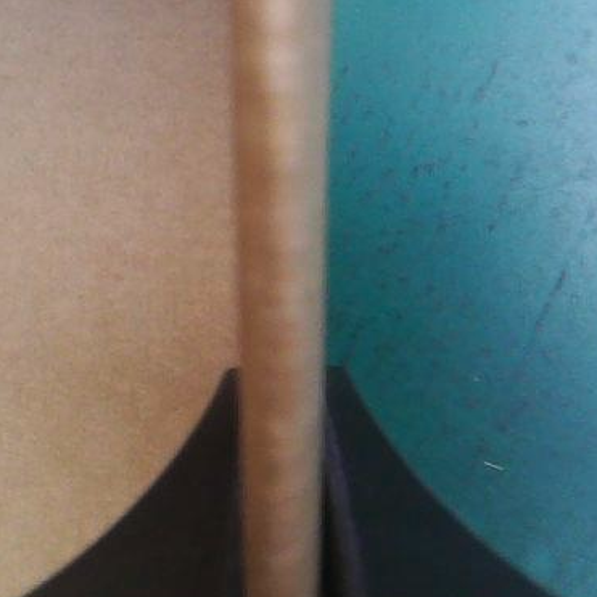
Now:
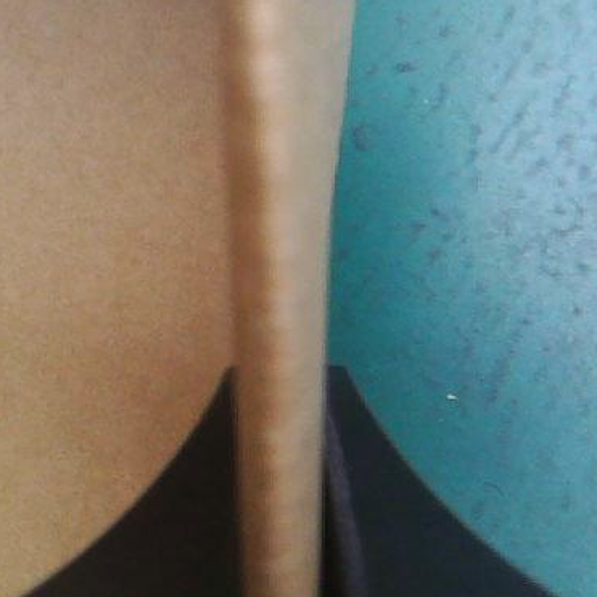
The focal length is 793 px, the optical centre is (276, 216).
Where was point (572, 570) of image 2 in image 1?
hidden
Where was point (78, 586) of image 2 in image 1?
on the gripper
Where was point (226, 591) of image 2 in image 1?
on the gripper
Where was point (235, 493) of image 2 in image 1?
on the gripper
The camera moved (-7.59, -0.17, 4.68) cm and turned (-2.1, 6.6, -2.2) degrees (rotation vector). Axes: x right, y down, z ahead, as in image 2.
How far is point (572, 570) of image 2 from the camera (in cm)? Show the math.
Match in image 1: hidden, so can't triangulate
Depth by eye: about 21.3 cm
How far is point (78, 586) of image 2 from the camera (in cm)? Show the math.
Match in image 1: it moves with the camera, so can't triangulate
Depth by eye: about 6.6 cm
